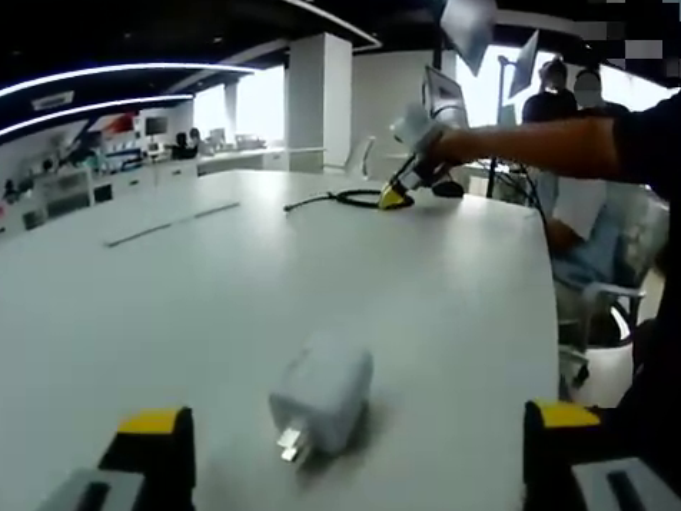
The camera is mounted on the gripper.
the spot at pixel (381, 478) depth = 4 in
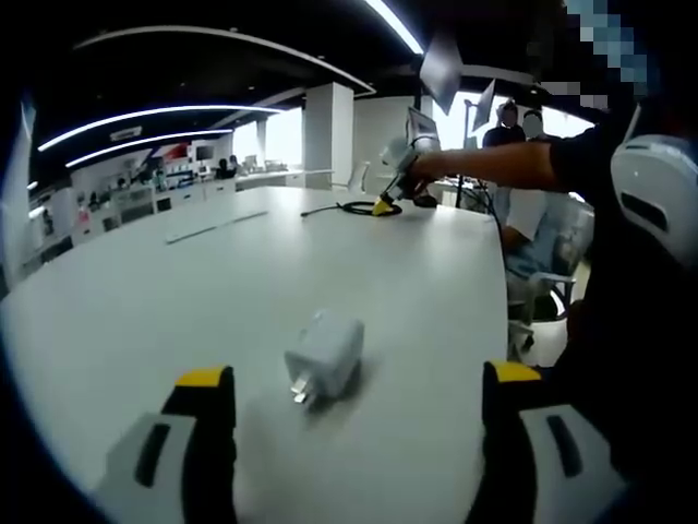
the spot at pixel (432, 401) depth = 5 in
